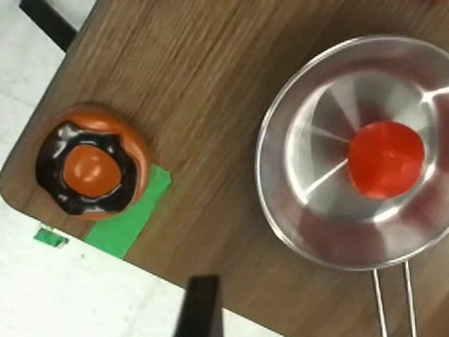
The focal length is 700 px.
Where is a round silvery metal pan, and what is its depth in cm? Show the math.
Location: (292, 137)
Edges: (324, 266), (420, 40)
Size in pixels = sqrt((420 - 324)^2 + (266 - 40)^2) = 246 px
Real size: about 13.8 cm
Depth = focal length * real size / size in pixels = 700 * 13.8 / 246 = 39.3 cm
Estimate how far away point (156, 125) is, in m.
0.379
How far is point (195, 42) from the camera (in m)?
0.366
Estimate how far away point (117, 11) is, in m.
0.352
